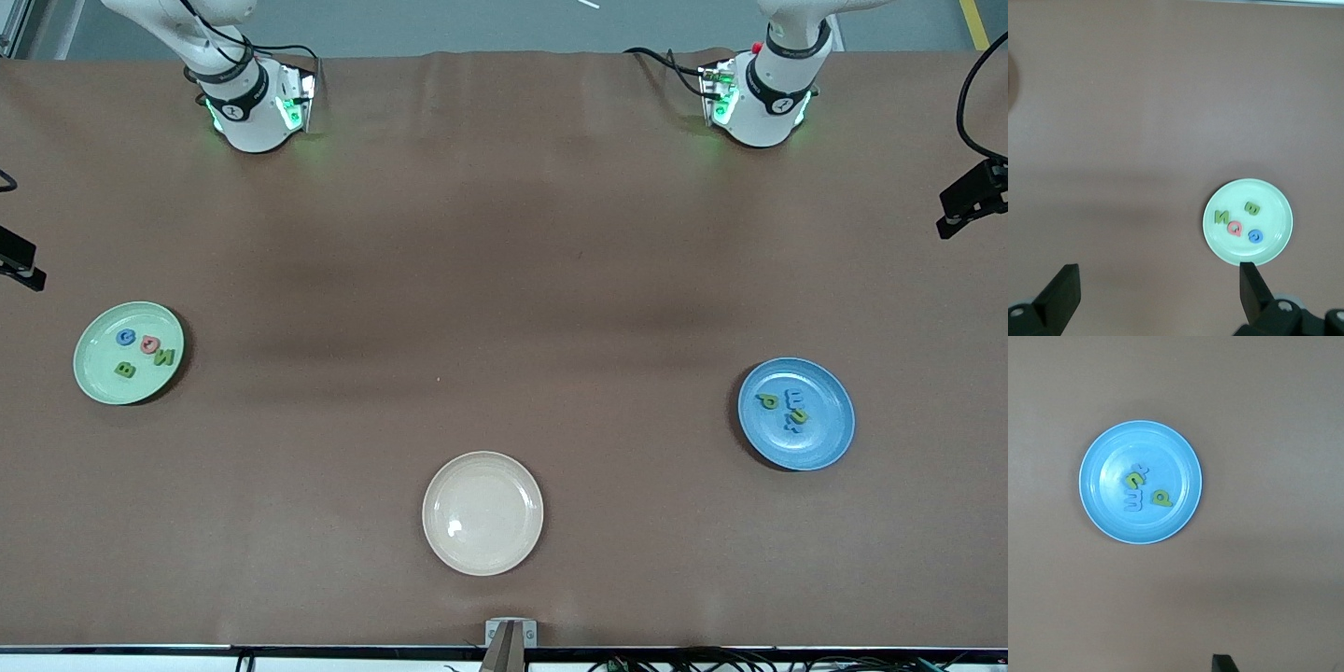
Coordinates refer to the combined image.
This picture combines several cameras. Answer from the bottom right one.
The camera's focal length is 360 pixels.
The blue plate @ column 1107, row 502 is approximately 20.1cm in width.
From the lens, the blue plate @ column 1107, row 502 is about 61.1cm away.
